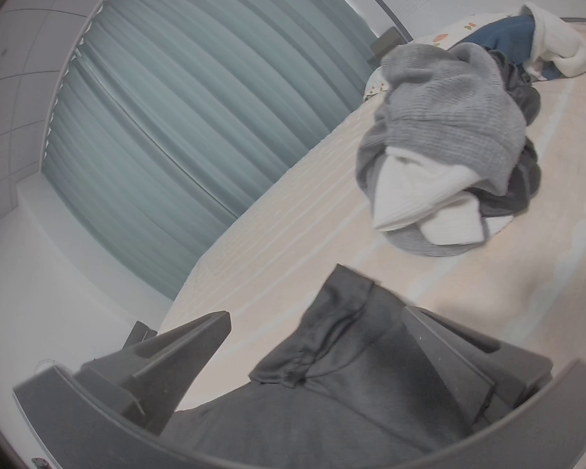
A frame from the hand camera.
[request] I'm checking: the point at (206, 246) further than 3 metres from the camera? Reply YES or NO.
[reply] NO
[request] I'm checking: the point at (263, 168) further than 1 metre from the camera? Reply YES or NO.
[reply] YES
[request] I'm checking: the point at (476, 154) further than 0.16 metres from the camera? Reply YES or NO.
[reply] NO
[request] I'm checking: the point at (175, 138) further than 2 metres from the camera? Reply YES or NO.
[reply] NO
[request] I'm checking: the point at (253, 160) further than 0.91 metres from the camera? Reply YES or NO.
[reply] YES
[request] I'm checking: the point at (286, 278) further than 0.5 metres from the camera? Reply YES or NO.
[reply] NO
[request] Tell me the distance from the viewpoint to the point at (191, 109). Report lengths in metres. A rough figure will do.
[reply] It's 1.1 metres away.
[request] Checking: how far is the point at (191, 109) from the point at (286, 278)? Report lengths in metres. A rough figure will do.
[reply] About 1.5 metres.
